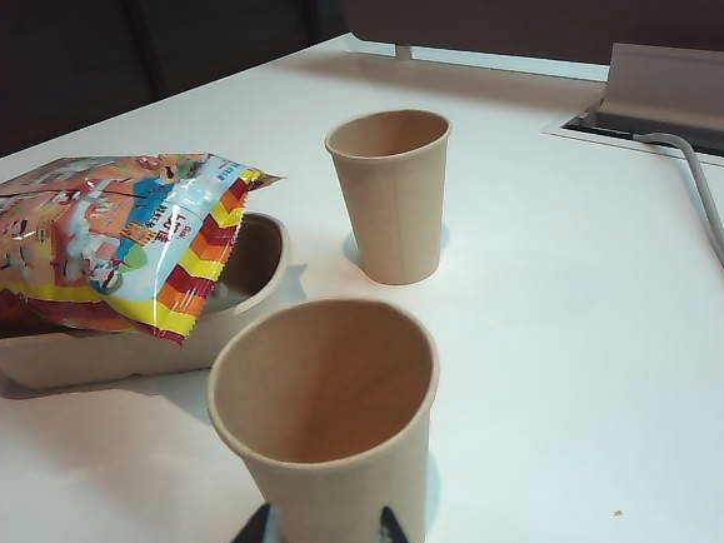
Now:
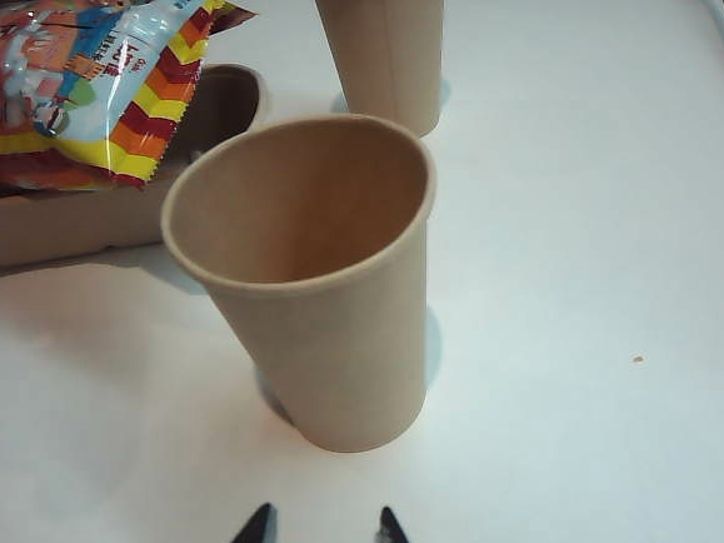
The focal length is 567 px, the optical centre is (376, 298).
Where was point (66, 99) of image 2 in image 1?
[121, 262]
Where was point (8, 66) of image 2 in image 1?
[72, 230]
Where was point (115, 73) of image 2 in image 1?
[165, 239]
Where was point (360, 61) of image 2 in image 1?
[372, 219]
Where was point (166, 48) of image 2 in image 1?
[209, 215]
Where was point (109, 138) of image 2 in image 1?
[156, 298]
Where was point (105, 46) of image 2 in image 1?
[157, 215]
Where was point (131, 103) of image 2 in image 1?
[177, 265]
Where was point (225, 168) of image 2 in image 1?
[259, 338]
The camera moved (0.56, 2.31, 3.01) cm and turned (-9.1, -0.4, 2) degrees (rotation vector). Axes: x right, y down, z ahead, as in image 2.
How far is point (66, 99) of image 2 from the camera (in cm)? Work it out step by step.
Match in image 1: (121, 262)
Lens distortion: small
Without the rotation = (121, 262) rotated by (9.1, 0.4, -2) degrees = (118, 179)
Parallax in y = 179 - 99 = 80 px
Pixels from centre = 179 - 298 = -119 px
Depth = (focal length · move down - pixels from centre · move ahead) / parallax = (567 · 2.31 - (-119) · 3.01) / 80 = (1309.77 - (-358.19)) / 80 = 1667.96 / 80 = 20.8 cm
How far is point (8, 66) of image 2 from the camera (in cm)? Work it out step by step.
Match in image 1: (72, 230)
Lens distortion: small
Without the rotation = (72, 230) rotated by (9.1, 0.4, -2) degrees = (64, 148)
Parallax in y = 148 - 66 = 82 px
Pixels from centre = 148 - 298 = -150 px
Depth = (focal length · move down - pixels from centre · move ahead) / parallax = (567 · 2.31 - (-150) · 3.01) / 82 = (1309.77 - (-451.5)) / 82 = 1761.27 / 82 = 21.5 cm
